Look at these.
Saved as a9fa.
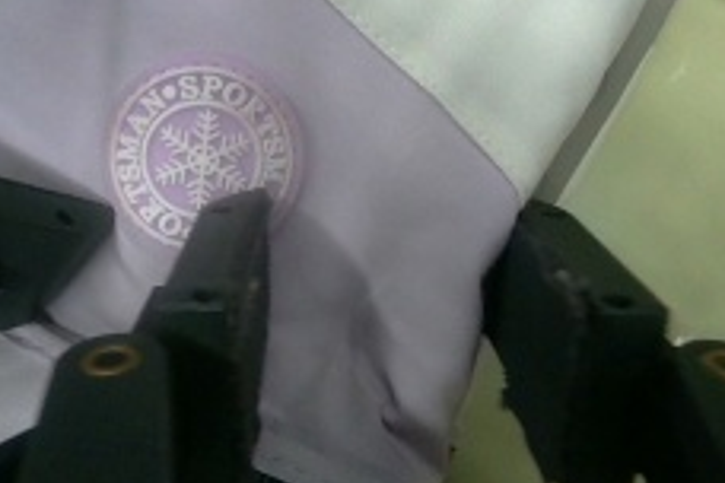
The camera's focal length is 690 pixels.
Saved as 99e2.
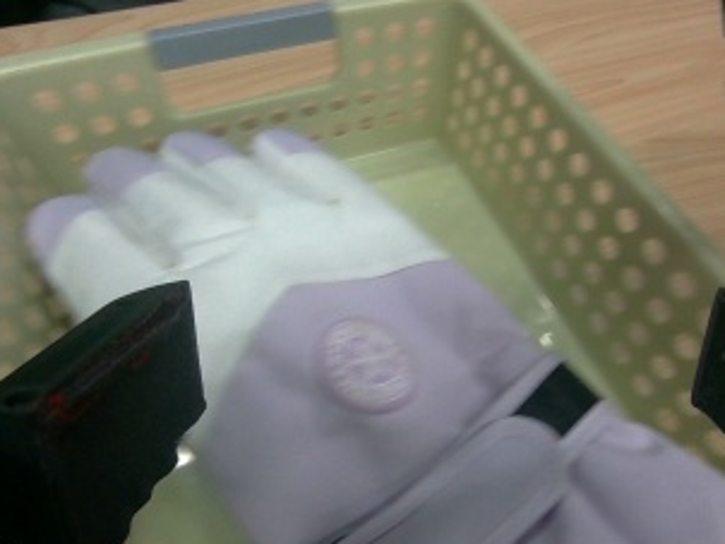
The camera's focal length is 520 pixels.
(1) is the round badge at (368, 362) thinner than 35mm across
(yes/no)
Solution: yes
